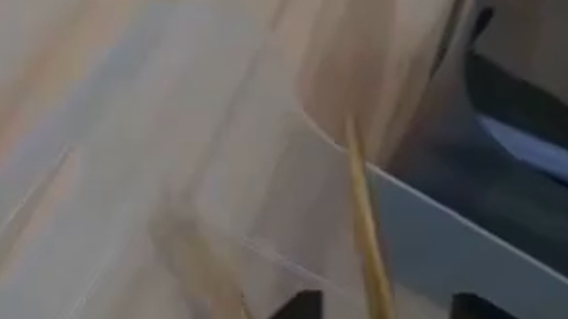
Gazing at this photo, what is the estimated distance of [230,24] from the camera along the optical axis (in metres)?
0.243

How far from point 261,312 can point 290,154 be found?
0.191 ft

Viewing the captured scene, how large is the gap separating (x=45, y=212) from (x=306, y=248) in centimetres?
7.8

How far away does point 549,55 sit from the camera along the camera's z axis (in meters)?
0.280

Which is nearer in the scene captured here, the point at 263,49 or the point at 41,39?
the point at 41,39

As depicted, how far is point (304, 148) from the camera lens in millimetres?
223

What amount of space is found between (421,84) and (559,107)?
70 mm

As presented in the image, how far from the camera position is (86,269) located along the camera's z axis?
0.179 meters

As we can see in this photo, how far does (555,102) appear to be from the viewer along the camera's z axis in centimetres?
27.8

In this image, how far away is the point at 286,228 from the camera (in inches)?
8.07

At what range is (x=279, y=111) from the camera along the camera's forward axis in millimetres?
228

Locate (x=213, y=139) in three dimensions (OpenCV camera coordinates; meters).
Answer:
(-0.023, -0.006, 0.214)

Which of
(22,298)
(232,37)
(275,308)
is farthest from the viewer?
(232,37)

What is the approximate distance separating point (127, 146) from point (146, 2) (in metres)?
0.061

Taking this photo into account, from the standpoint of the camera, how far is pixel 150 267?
184 mm

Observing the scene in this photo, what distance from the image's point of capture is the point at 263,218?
0.204m

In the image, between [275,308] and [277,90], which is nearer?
[275,308]

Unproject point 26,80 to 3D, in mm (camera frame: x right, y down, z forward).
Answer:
(-79, -24, 204)

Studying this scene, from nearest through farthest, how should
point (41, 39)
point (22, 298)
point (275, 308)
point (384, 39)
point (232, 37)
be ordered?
point (22, 298) → point (275, 308) → point (41, 39) → point (232, 37) → point (384, 39)

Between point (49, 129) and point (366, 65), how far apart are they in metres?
0.122

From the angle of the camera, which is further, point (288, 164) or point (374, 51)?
point (374, 51)

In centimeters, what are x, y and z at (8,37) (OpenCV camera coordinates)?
(-8.6, -3.8, 21.1)

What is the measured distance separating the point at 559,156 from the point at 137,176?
16.7 centimetres
